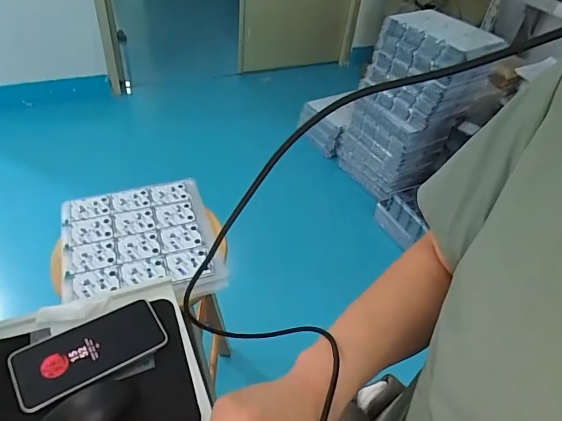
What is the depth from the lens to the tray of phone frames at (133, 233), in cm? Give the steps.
Edge pixels: (61, 260), (225, 260)
Real size across the view ≈ 27.9 cm
Size in the image = 225 - 61 = 164 px
Focal length ≈ 420 px
Distance = focal length · real size / size in the image = 420 · 27.9 / 164 = 71.5 cm
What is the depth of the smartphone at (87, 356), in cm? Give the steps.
Edge pixels: (13, 387), (156, 315)
Real size across the view ≈ 19.0 cm
Size in the image = √((156 - 13)² + (387 - 315)²) = 160 px
Distance = focal length · real size / size in the image = 420 · 19.0 / 160 = 49.9 cm
